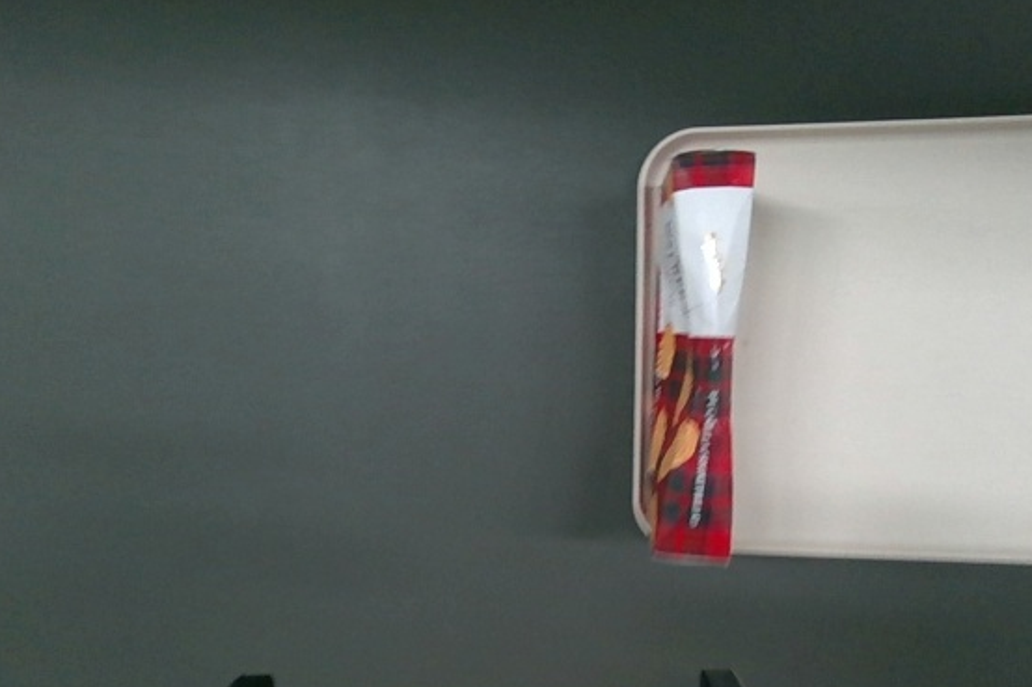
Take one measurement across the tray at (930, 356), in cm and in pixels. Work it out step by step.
Actual size ≈ 26.1 cm
Edges: (879, 123), (879, 555)
Size in pixels = 555 - 123 = 432 px
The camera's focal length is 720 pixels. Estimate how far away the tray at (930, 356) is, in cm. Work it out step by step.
Distance = focal length · actual size / size in pixels = 720 · 26.1 / 432 = 43.5 cm
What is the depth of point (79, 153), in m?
0.496
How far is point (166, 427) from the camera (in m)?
0.523
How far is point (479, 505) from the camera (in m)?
0.496
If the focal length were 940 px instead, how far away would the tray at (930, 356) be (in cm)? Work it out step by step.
Distance = focal length · actual size / size in pixels = 940 · 26.1 / 432 = 56.8 cm
